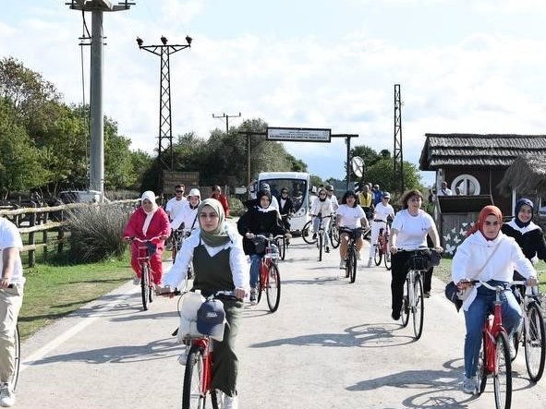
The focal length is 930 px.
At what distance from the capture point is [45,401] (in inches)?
302

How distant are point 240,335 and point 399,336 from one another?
6.35 feet

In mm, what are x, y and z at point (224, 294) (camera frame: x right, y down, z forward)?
(-351, 657, 6830)

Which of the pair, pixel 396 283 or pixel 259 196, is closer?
pixel 396 283

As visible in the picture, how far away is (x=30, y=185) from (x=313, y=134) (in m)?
21.2

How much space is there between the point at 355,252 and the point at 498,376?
1078 cm

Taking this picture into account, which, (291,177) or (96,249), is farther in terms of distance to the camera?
(291,177)

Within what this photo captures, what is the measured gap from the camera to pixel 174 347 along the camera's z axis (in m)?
10.4

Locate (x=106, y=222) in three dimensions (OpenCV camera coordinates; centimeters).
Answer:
(-398, 42, 2239)

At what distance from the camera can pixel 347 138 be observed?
6285 cm

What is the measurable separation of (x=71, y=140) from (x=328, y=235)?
5433cm

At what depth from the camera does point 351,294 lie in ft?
51.5

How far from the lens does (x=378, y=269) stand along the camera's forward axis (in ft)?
69.3

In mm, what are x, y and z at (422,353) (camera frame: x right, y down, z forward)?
(1644, 1634, 10205)

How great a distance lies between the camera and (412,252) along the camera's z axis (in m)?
12.0

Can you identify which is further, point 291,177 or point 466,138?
point 466,138

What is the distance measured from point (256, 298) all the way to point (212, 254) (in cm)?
732

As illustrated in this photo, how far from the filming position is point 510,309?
7.85 meters

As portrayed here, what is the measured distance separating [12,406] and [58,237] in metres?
16.0

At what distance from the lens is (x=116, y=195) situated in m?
36.0

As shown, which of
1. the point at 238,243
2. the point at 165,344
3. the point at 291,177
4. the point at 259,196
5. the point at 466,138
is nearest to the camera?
the point at 238,243

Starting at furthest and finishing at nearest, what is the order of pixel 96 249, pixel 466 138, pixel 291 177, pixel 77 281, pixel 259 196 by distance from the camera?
1. pixel 466 138
2. pixel 291 177
3. pixel 96 249
4. pixel 77 281
5. pixel 259 196

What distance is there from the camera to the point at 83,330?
1156 centimetres
